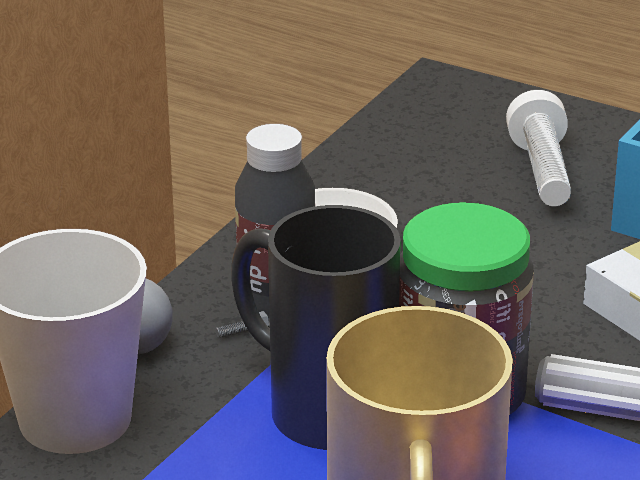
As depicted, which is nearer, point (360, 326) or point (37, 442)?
point (360, 326)

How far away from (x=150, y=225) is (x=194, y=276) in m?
0.429

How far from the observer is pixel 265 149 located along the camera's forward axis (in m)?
1.072

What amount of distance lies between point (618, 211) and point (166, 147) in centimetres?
48.8

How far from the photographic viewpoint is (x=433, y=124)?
131.1 centimetres

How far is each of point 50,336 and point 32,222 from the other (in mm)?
477

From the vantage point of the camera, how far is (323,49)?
10.113 feet

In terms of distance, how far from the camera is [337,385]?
2.965 feet

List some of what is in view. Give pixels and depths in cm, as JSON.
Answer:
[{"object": "bolt", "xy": [541, 139], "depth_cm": 123.7}, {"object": "cup", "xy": [71, 355], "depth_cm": 97.5}]

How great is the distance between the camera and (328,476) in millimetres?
947

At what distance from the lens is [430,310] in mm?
953

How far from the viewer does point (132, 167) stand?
1.533 meters

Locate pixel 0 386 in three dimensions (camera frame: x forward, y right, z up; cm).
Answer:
(145.4, -23.4, -10.7)

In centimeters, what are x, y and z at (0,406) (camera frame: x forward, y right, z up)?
(146.1, -23.5, -12.2)

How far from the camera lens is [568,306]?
113.0 cm

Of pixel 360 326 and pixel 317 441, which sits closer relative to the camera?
pixel 360 326

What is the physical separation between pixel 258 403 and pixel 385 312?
0.430ft
